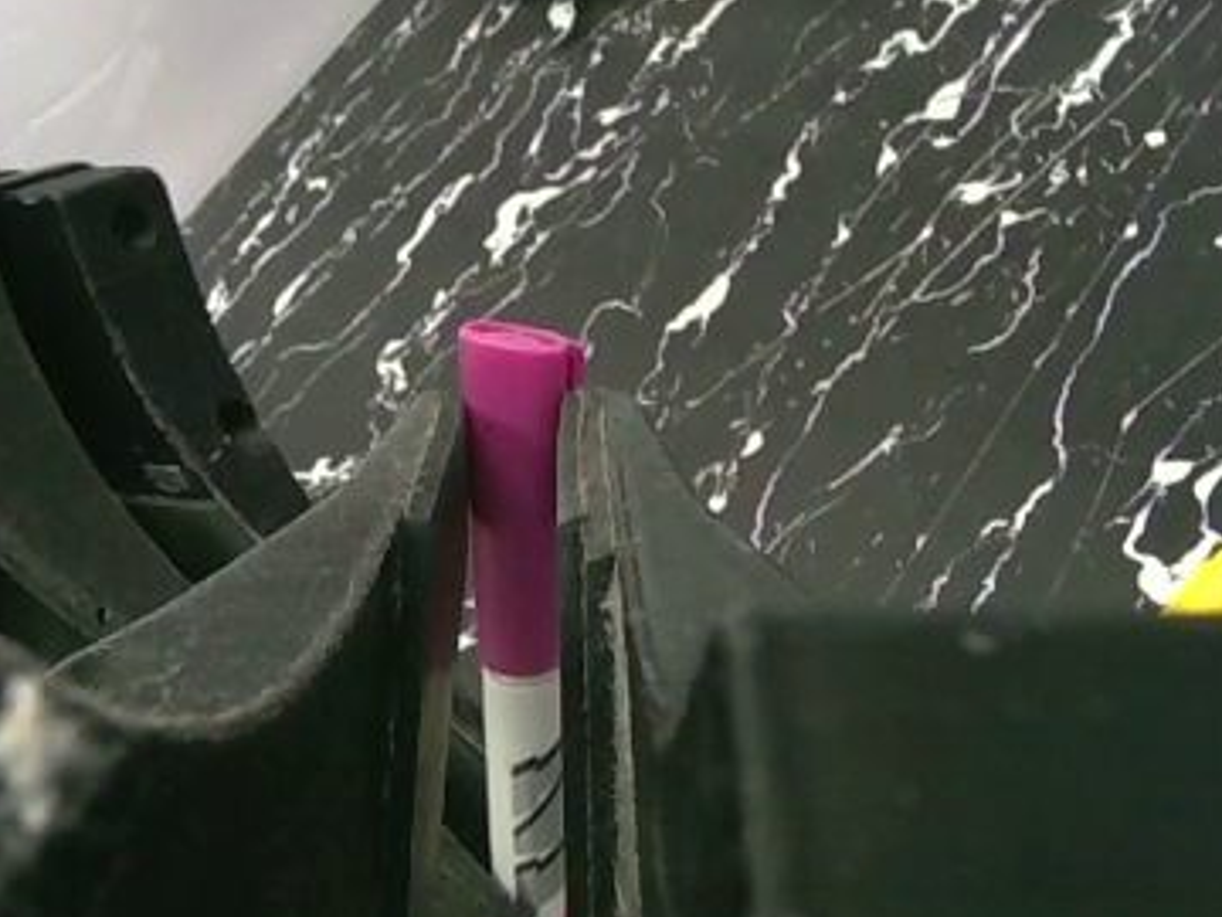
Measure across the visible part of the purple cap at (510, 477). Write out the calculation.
Physical span ≈ 4.1 cm
Edges: (494, 669), (524, 327)
Apparent span = √((524 - 494)² + (669 - 327)²) = 343 px
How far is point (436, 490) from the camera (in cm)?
10.8
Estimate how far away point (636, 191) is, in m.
0.530
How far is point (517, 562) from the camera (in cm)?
15.1
